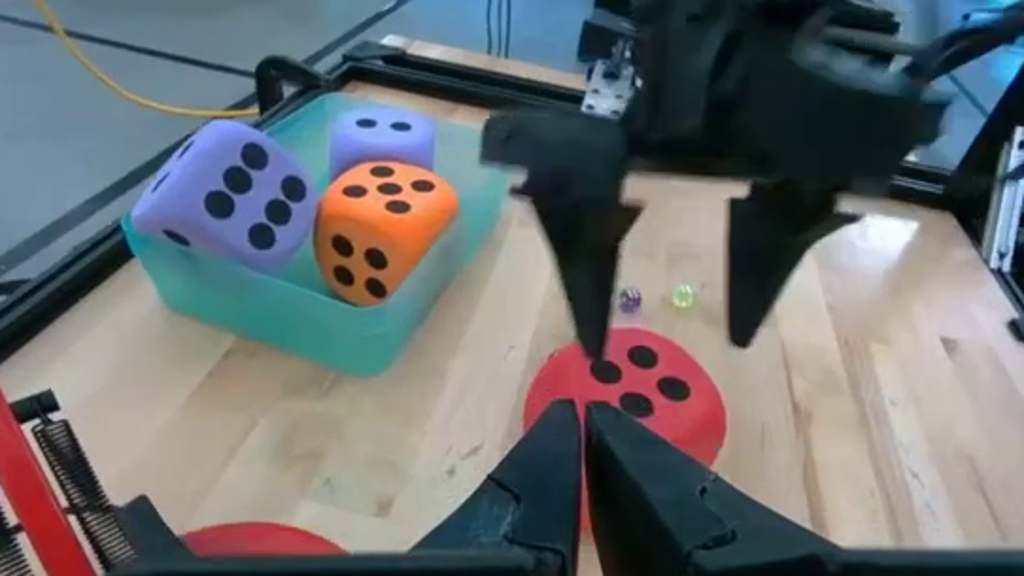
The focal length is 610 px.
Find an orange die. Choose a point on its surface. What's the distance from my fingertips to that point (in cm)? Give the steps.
Where the fingertips would meet: at (581, 420), depth: about 11.0 cm
Orange die: at (388, 210), depth: about 38.6 cm
Ahead = object depth - fingertip depth = 38.6 - 11.0 = 27.6 cm
Right of the fingertips: about -9.6 cm
Down from the fingertips: about -8.4 cm
Total distance = sqrt(ahead^2 + right^2 + down^2) = sqrt(27.6^2 + (-9.6)^2 + (-8.4)^2) = 30.4 cm
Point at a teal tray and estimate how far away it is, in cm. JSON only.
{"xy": [282, 310], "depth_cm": 36.5}
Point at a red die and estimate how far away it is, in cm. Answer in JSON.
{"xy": [647, 376], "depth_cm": 30.2}
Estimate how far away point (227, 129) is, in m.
0.36
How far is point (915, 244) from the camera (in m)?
0.62
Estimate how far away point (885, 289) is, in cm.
54.6
